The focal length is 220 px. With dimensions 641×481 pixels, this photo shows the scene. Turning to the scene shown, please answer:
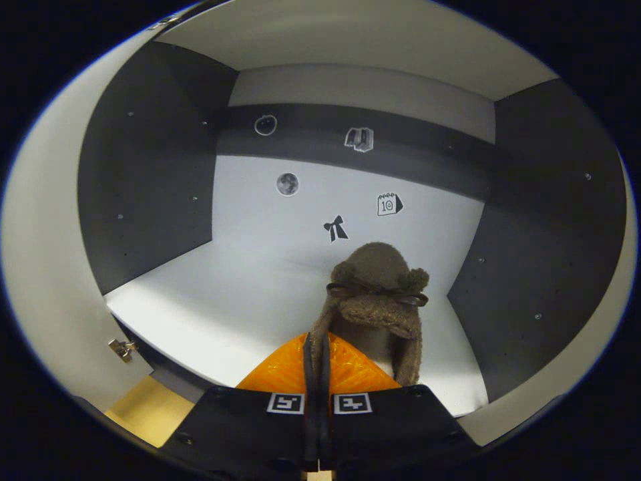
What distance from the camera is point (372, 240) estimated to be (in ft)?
1.305

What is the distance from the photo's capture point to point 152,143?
0.212m

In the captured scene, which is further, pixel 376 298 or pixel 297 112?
pixel 297 112

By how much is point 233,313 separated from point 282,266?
0.183 metres

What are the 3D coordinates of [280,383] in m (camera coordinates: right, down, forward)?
(-0.019, 0.076, 0.078)

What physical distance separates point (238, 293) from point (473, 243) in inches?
15.47

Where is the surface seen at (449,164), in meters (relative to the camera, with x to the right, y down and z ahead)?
(0.236, -0.159, 0.316)

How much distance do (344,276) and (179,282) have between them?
27.0 centimetres

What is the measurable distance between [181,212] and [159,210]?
0.060 m

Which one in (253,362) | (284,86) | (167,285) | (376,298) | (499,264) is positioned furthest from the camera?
(284,86)

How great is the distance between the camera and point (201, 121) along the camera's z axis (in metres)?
0.298

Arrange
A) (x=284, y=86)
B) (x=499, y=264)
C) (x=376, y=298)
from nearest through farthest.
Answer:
(x=376, y=298)
(x=499, y=264)
(x=284, y=86)

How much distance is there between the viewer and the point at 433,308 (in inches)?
12.36

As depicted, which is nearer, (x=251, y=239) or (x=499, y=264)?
(x=499, y=264)

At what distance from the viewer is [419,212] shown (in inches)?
14.22

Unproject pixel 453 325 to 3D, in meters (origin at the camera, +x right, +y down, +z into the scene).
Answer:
(0.207, 0.146, 0.260)

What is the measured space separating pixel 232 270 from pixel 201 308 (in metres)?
0.129

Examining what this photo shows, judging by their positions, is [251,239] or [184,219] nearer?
[184,219]

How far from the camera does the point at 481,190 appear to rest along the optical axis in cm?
28.9

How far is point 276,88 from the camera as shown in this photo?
0.328m

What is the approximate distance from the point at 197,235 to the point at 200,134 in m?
0.237

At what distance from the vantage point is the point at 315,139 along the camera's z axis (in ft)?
1.171

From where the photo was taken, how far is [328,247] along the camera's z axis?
422mm
